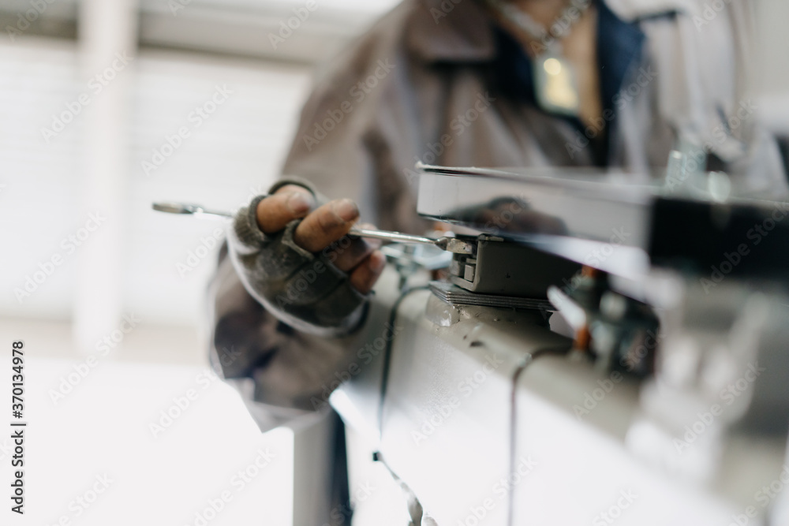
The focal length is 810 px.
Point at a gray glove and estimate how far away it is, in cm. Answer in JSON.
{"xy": [293, 276], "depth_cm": 46.6}
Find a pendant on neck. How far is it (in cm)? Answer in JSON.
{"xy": [555, 83], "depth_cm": 73.8}
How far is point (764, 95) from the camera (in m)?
0.890
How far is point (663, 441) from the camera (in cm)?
28.4
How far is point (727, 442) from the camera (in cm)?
27.2
